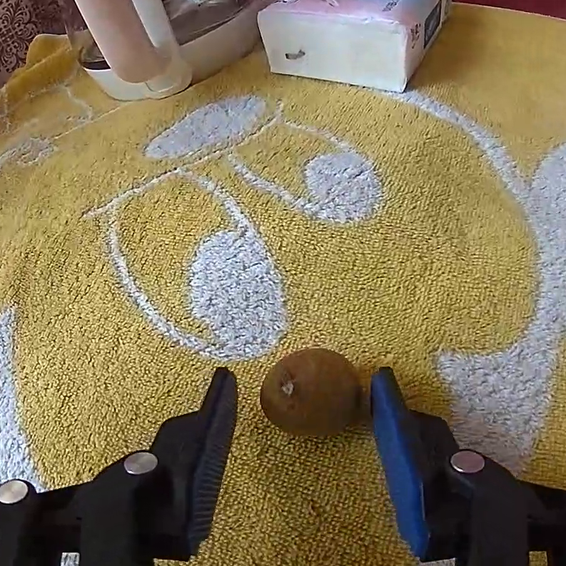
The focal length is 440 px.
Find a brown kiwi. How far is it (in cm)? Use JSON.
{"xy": [310, 390], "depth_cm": 11.2}
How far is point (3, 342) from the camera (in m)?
0.165
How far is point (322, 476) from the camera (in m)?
0.117
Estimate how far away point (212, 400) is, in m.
0.103
